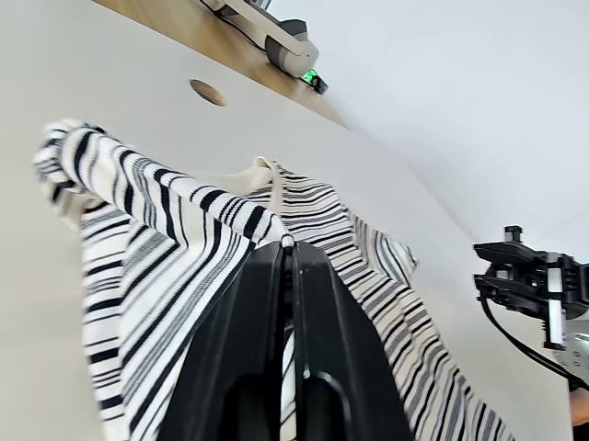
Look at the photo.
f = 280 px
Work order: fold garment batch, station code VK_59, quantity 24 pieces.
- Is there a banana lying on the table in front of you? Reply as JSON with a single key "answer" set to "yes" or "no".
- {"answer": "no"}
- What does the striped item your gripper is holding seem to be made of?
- Fabric
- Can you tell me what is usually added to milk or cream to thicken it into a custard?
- Eggs or egg yolks
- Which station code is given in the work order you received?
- VK_59
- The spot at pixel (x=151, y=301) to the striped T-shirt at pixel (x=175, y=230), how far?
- 40mm
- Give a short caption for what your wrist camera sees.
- Robot gripper lifting a striped garment
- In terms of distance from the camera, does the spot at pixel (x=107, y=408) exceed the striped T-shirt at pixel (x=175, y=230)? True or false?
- false
